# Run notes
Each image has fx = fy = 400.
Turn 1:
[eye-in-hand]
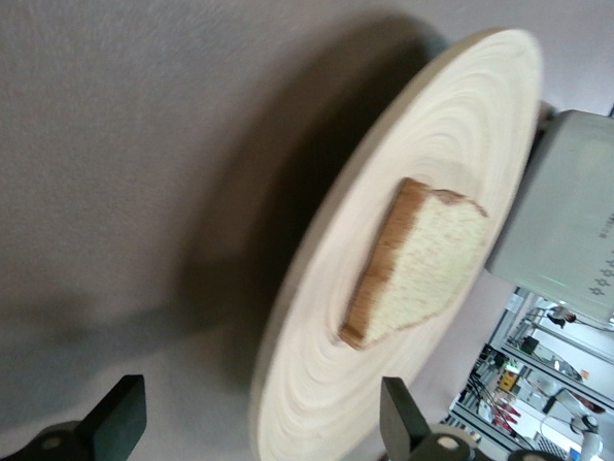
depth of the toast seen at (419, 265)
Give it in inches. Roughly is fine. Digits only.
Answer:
11
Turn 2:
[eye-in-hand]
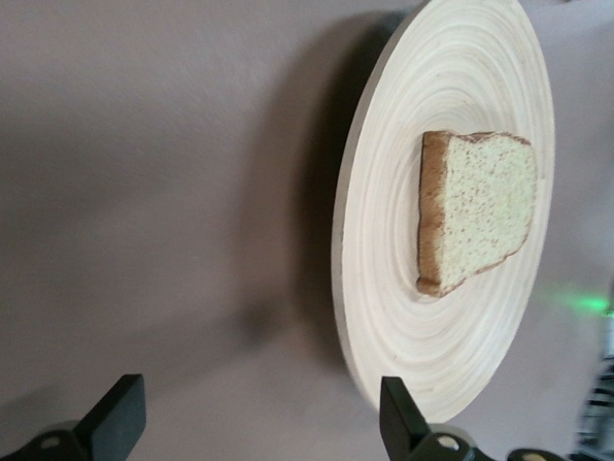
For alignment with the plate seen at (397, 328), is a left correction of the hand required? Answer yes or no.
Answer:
no
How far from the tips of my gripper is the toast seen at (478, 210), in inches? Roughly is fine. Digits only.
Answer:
9
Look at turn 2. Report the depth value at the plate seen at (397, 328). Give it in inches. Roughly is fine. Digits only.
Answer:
11
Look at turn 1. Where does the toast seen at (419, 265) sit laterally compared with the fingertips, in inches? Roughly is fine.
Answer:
right by 4
